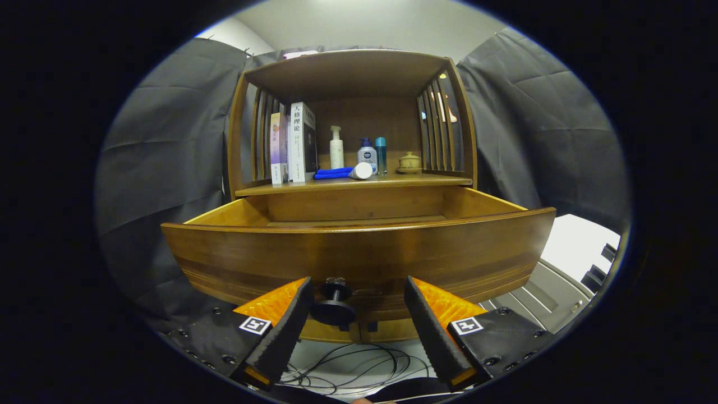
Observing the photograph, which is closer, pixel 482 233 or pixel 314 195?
pixel 482 233

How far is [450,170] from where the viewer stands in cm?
43.8

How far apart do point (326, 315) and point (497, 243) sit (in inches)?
7.09

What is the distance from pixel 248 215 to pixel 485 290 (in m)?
0.474

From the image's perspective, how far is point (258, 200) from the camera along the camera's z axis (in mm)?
419

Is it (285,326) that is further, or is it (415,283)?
(415,283)

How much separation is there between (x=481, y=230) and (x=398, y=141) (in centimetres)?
60.1

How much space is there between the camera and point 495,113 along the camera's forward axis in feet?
2.780

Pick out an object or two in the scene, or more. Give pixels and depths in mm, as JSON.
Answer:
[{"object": "blue cloth", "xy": [332, 171], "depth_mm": 518}, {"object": "countertop", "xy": [437, 180], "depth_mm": 345}, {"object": "small lidded pot", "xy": [409, 162], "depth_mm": 563}, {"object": "blue-capped bottle", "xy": [367, 152], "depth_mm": 548}, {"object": "white pump bottle", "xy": [336, 148], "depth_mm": 562}, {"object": "dark round knob", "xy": [333, 304], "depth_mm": 125}]

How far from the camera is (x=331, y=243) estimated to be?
14.5cm

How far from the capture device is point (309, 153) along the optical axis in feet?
1.736

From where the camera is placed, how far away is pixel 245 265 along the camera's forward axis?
154 mm

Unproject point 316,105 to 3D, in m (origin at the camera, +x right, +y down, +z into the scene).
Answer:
(-0.190, -0.478, 0.610)

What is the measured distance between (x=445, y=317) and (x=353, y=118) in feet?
2.389

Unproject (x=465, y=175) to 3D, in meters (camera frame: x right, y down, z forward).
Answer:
(0.227, -0.087, 0.357)

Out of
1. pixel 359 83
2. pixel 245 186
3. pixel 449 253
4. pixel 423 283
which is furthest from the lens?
pixel 359 83

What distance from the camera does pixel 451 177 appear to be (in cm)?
38.8

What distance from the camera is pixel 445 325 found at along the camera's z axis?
0.230 feet
